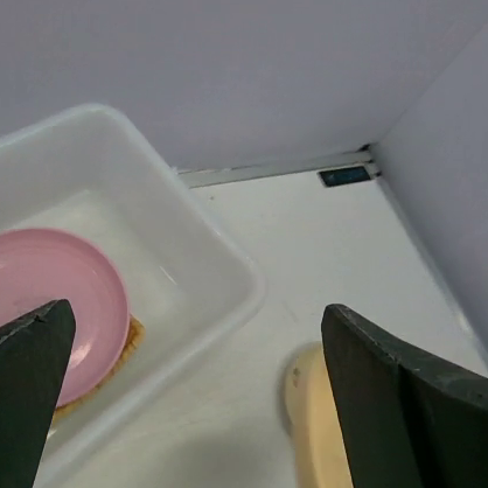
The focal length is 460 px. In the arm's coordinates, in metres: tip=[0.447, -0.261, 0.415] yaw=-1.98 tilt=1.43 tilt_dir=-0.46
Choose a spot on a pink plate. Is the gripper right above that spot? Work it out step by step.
Pink plate: at (12, 273)
Going straight down, the gripper lands at: (90, 462)
Gap right in the picture ≈ -0.109 m
Gap up in the picture ≈ 0.174 m
Picture right, in the arm's axes = (cos(yaw), sin(yaw)) = (cos(-1.98), sin(-1.98)) = (-0.398, -0.917)
Picture up, in the arm's axes = (-sin(yaw), cos(yaw)) = (0.917, -0.398)
Move = gap right · picture right + gap up · picture up = -0.109 · (-0.398, -0.917) + 0.174 · (0.917, -0.398) = (0.203, 0.031) m
Goal = tip + move = (0.447, -0.261) + (0.203, 0.031) = (0.650, -0.230) m
Distance to move = √(0.203² + 0.031²) = 0.205 m
Lined up (within 0.02 m)? 0.205 ≥ 0.02, so no
